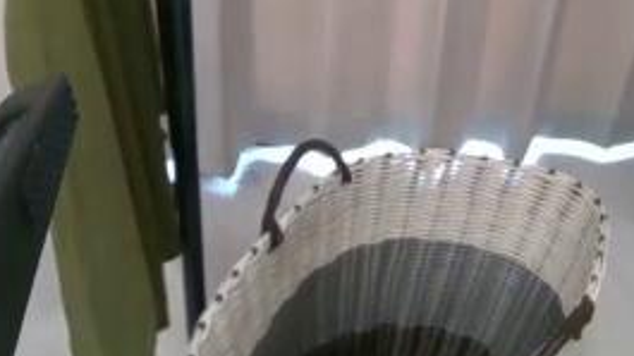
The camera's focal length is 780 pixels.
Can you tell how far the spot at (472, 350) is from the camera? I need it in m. Somewhere near 1.104 m.
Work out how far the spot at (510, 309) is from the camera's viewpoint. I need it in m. That's 1.050 m.
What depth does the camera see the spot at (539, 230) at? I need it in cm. The camera is 98.1 cm from the spot at (539, 230).
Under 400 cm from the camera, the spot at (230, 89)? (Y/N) Y
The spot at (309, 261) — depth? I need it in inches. I'd estimate 36.5 in.
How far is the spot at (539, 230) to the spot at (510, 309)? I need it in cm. It comes to 13.1 cm.
